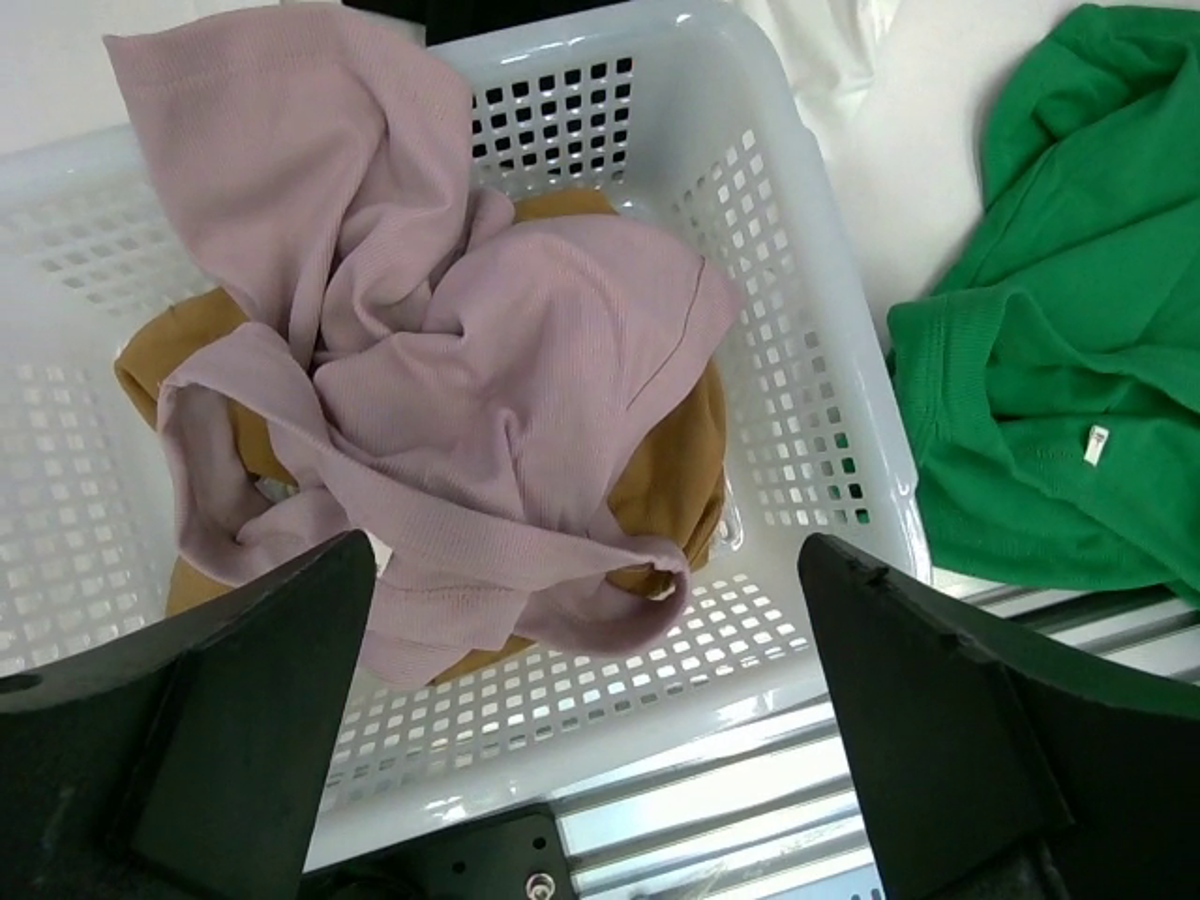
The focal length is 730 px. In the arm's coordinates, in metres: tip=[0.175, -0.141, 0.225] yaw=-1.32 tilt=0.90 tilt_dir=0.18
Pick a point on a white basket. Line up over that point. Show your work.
White basket: pixel (657, 104)
Going straight down, the gripper lands at: (564, 519)
Error right in the image: about 0.037 m
Error up in the image: about 0.172 m
Image right, in the arm's axes = (cos(yaw), sin(yaw)) = (cos(-1.32), sin(-1.32)) = (0.248, -0.969)
Image up, in the arm's axes = (-sin(yaw), cos(yaw)) = (0.969, 0.248)
Move = error right * image right + error up * image up = 0.037 * (0.248, -0.969) + 0.172 * (0.969, 0.248) = (0.176, 0.007) m
New position = tip + move = (0.175, -0.141) + (0.176, 0.007) = (0.351, -0.134) m
Length of the move = sqrt(0.176^2 + 0.007^2) = 0.176 m
Lined up before moving (within 0.02 m)? 0.176 >= 0.02, so no
